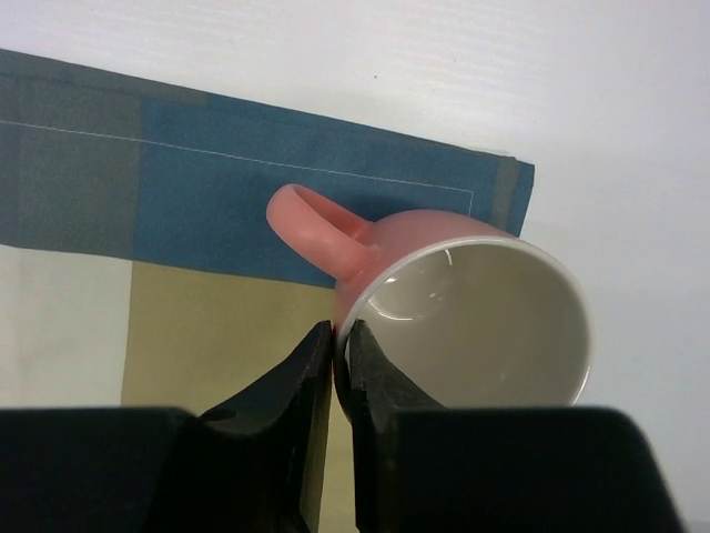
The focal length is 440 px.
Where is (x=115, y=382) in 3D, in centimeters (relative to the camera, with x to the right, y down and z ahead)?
(-12.7, 6.0, 23.0)

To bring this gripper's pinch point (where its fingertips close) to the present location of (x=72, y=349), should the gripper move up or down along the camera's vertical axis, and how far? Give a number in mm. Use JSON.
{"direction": "down", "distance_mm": 22}

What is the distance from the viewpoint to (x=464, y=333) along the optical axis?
0.606ft

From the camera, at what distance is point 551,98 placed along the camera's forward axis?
8.82 inches

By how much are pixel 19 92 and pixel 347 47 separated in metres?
0.153

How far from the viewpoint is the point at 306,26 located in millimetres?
206

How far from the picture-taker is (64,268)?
216mm

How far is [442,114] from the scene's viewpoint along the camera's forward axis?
0.722 feet

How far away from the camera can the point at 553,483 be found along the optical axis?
0.030 metres

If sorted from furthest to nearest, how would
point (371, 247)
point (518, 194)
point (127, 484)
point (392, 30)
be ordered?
point (518, 194) → point (392, 30) → point (371, 247) → point (127, 484)

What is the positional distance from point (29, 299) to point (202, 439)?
23.9 cm

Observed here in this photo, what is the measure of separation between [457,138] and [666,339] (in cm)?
17.5

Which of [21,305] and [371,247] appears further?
[21,305]

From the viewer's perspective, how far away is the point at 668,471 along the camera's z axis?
0.912ft

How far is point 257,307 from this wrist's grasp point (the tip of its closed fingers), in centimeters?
9.2

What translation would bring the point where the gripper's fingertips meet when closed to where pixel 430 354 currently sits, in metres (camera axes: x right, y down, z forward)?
(0.037, 0.017, 0.040)

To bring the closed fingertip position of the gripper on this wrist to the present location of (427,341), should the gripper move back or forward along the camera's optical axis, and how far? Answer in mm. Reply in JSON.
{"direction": "forward", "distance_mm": 45}

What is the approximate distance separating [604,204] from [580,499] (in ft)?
0.807

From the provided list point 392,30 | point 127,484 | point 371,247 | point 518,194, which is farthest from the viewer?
point 518,194

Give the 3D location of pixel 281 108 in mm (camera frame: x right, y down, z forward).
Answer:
(-37, -78, 211)

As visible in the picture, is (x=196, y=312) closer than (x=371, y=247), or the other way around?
(x=371, y=247)

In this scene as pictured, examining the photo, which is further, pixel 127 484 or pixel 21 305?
pixel 21 305

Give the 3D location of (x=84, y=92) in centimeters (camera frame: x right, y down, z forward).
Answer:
(-12.7, -8.2, 20.1)

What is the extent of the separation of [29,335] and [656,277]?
341 mm

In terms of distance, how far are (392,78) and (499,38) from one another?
58 millimetres

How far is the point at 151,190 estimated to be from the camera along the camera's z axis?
21.2 centimetres

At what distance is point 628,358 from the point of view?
0.259m
